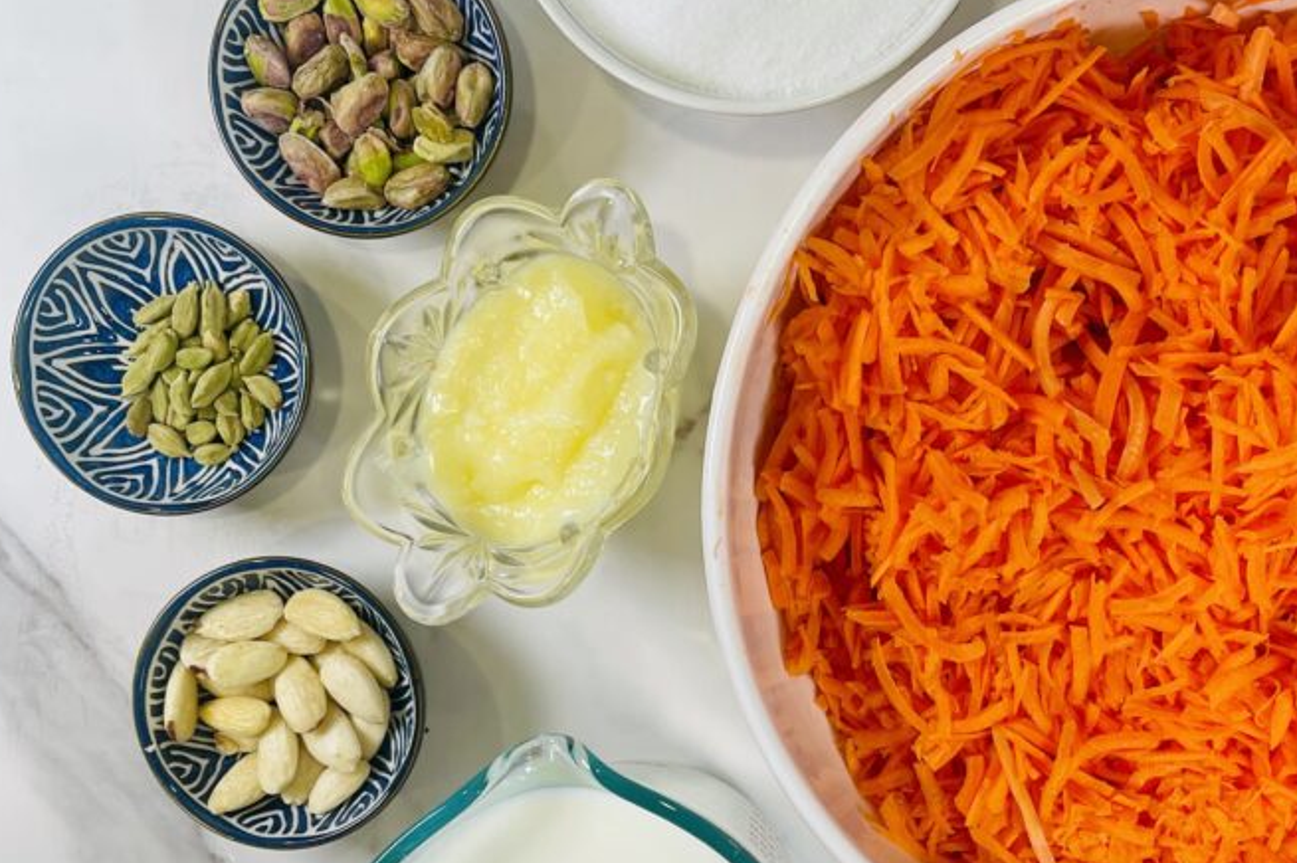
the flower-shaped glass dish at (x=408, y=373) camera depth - 0.62 metres
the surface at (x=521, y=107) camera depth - 0.66 metres
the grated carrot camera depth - 0.55 metres
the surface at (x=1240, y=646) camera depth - 0.56 metres
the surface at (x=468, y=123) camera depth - 0.63 metres
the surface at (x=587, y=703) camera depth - 0.66 metres
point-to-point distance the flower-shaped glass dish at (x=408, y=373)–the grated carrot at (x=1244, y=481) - 0.22 metres
